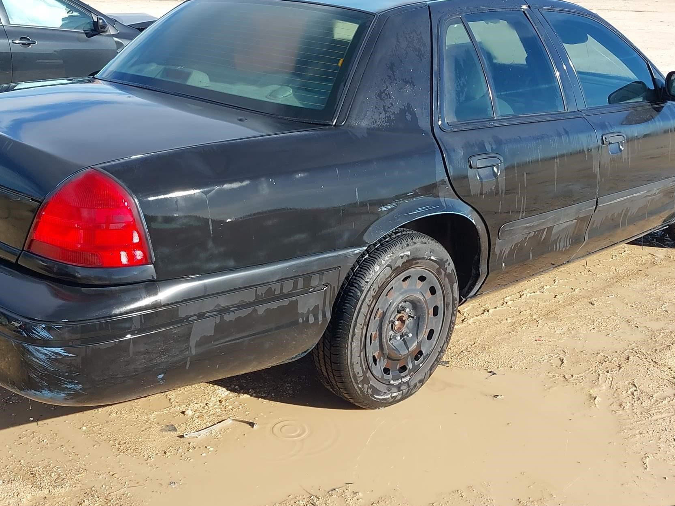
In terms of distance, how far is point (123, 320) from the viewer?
2.40m

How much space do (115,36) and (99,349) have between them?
19.7 ft

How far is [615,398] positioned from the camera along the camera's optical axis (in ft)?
11.6

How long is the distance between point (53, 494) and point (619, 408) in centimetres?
224

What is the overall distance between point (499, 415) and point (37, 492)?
1.77m

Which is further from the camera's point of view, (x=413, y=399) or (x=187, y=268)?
(x=413, y=399)

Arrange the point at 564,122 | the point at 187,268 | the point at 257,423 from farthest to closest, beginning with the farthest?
the point at 564,122 > the point at 257,423 > the point at 187,268

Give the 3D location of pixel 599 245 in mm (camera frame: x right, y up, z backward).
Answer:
(1363, 41, -4297)

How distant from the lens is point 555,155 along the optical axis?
12.1ft

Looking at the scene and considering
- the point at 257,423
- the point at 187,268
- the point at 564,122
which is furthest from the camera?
the point at 564,122

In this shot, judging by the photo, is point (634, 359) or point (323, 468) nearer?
point (323, 468)

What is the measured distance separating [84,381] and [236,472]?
0.70 meters

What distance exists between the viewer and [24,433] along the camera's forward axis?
302cm

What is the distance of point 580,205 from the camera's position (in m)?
3.91

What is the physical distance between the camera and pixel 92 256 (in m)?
2.40

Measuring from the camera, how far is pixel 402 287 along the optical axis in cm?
316

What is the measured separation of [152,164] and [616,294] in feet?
10.3

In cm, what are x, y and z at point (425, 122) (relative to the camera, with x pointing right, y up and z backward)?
(34, 51, -318)

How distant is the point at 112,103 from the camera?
9.91 ft

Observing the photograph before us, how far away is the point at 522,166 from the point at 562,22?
972mm

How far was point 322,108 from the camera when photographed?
9.77ft

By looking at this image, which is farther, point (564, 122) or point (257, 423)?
point (564, 122)

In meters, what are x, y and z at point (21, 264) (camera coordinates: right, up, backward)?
(-0.98, -0.03, -2.50)
